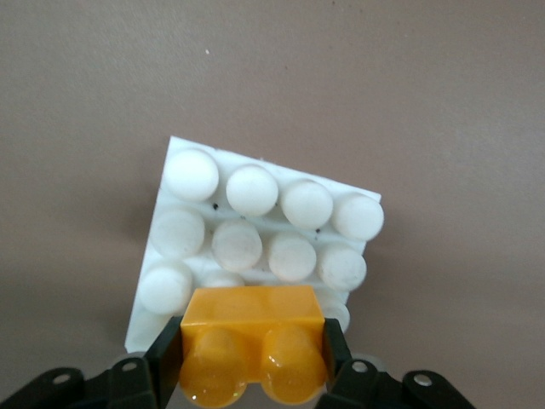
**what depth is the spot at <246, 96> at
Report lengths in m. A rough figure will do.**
0.18 metres

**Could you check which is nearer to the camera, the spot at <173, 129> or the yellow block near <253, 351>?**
the yellow block near <253, 351>

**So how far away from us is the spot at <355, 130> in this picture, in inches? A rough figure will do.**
8 inches

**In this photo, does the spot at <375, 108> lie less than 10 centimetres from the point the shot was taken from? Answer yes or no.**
no

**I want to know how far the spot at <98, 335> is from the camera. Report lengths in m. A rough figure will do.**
0.20 metres

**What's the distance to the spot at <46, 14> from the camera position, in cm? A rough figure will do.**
16 centimetres

